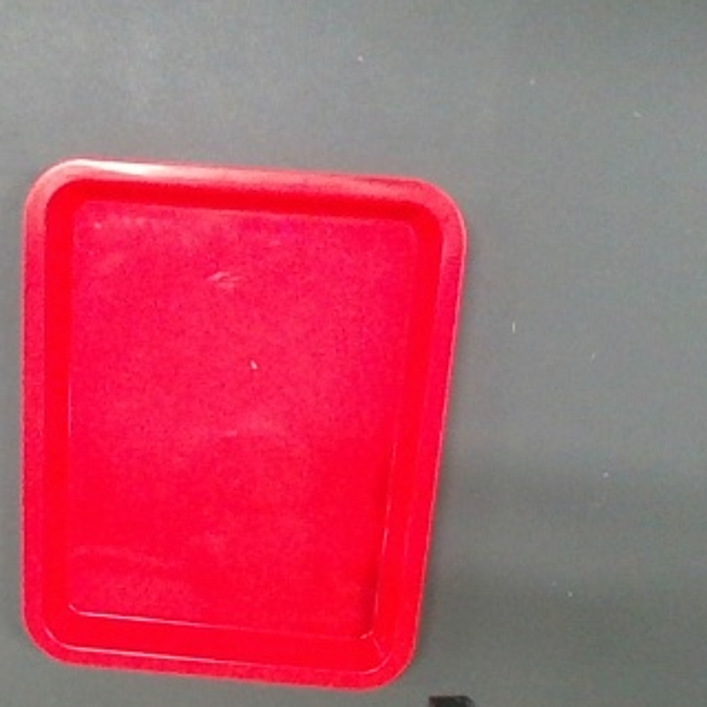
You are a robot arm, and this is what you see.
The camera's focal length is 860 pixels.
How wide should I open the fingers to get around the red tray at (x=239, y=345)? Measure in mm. About 267 mm
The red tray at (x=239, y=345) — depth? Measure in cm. About 56 cm
